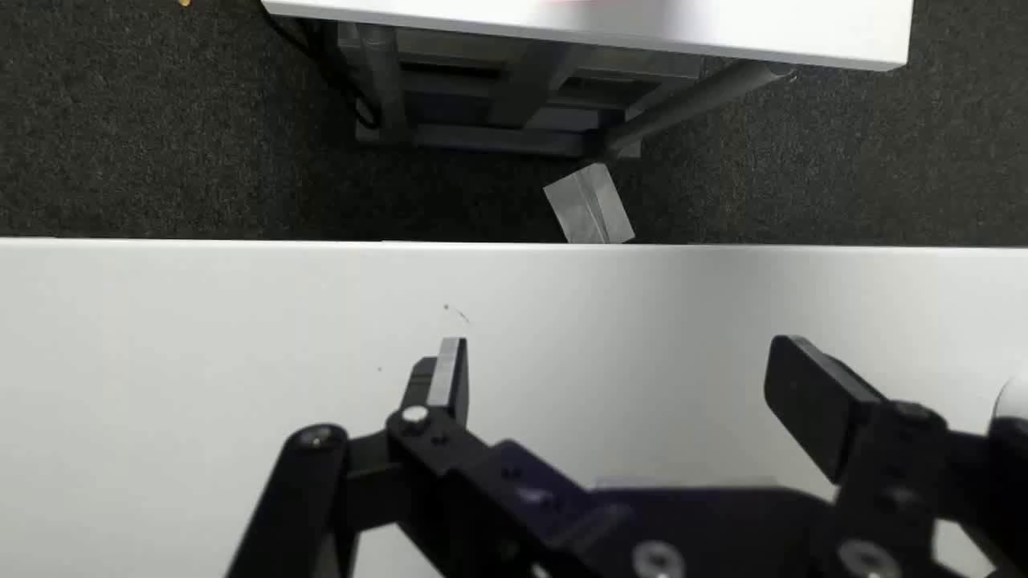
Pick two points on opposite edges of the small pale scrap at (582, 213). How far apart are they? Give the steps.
True size ~ 14.6 cm
Opposite edges: (560, 223), (619, 198)
Size in the image = sqrt((619 - 560)**2 + (223 - 198)**2) = 64 px
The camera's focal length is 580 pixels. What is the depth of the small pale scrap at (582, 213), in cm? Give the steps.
Distance = focal length * true size / size in the image = 580 * 14.6 / 64 = 132.3 cm
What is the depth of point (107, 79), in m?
1.129
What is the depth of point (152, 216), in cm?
116.5
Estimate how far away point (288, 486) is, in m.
0.096
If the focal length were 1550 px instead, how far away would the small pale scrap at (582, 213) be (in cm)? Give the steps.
Distance = focal length * true size / size in the image = 1550 * 14.6 / 64 = 353.6 cm
